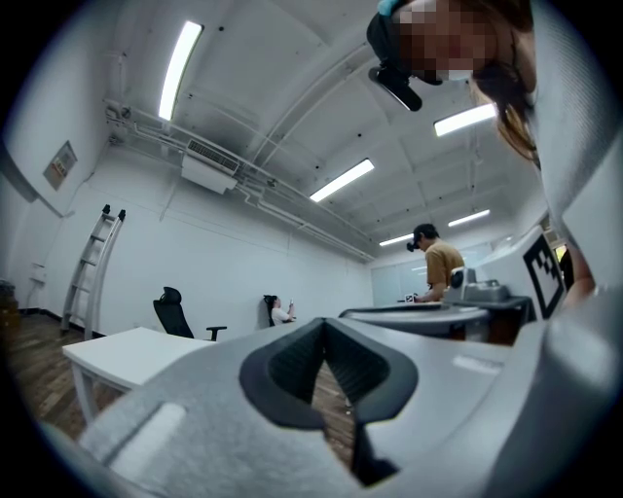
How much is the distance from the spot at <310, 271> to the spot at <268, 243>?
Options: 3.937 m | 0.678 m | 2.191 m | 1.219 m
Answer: 1.219 m
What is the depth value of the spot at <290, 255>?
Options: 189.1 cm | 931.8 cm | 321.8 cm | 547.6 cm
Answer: 321.8 cm
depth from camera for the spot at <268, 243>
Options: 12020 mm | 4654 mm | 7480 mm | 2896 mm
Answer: 2896 mm
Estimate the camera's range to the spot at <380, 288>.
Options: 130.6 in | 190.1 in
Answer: 190.1 in
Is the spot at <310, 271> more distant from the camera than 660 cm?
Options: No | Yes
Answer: No
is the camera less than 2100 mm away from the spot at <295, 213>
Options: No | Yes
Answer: No
